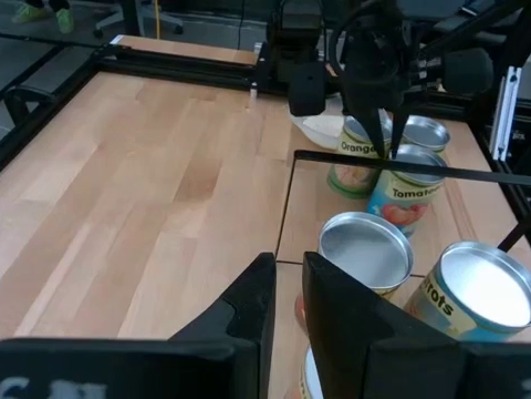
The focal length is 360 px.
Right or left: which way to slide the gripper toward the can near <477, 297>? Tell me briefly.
Right.

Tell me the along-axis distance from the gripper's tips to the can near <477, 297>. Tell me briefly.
Something like 10.4cm.

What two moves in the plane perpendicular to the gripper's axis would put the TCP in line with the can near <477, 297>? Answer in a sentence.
The gripper should go 13.8cm to the right and 8.4cm down.

